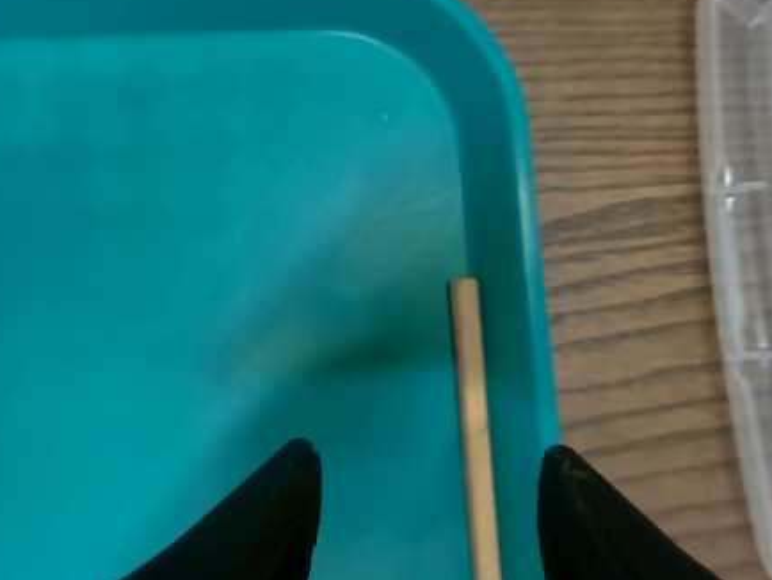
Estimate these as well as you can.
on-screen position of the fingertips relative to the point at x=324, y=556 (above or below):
above
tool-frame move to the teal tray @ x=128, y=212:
left: 3.1 inches, then up: 0.7 inches, then forward: 2.8 inches
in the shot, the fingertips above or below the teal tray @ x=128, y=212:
below
